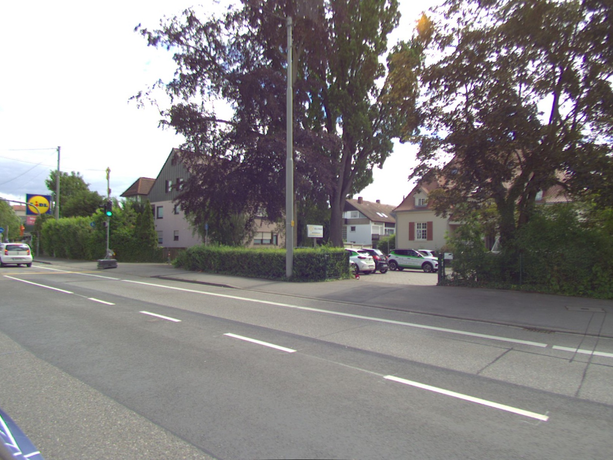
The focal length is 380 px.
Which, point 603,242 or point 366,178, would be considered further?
point 366,178

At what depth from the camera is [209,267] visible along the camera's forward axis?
734 inches

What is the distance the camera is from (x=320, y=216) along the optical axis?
115 feet

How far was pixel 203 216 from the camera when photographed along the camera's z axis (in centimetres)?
2622

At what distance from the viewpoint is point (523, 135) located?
36.5 feet

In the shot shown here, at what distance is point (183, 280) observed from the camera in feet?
54.5

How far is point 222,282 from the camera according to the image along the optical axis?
15668 millimetres

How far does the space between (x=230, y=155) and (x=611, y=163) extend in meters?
24.2

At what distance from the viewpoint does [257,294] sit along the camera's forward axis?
12803 mm

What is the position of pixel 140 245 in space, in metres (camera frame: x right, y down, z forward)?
(-12.87, 1.16, 29.58)

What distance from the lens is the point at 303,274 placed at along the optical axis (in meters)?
15.0

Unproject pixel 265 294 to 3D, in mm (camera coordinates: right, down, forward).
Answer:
(-1360, 2083, 12667)

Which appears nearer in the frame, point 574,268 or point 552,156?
point 552,156

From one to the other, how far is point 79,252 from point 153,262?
637cm

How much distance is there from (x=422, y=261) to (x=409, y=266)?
95 centimetres

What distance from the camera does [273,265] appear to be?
610 inches

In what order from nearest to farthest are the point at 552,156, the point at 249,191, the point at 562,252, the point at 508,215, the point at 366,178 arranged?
the point at 552,156 → the point at 562,252 → the point at 508,215 → the point at 249,191 → the point at 366,178

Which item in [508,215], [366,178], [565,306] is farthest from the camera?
[366,178]

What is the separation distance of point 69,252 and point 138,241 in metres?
6.98

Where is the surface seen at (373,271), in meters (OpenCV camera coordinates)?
(3.77, 2.29, 21.54)

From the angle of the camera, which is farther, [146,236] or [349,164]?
[349,164]

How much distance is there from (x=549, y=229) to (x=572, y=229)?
2.20 ft

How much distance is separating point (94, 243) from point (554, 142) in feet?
98.5
